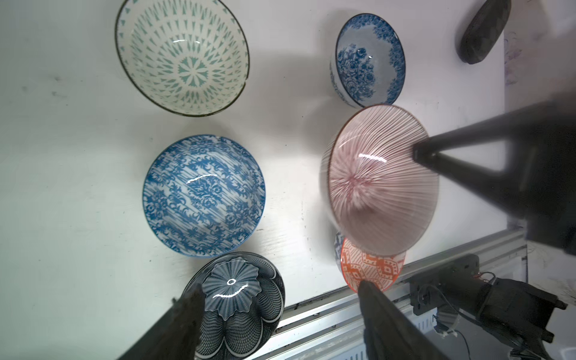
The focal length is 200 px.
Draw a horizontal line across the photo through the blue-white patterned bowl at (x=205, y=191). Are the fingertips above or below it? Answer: below
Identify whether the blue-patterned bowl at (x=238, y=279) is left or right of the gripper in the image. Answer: left
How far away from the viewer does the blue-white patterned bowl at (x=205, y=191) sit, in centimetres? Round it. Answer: ~25 cm
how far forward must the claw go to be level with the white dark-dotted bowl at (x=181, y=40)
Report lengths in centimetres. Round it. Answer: ~21 cm
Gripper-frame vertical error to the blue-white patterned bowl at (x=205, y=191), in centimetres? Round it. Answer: down 4 cm
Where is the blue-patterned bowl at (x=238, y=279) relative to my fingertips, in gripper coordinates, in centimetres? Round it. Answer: left 6 cm, down 14 cm, forward 12 cm
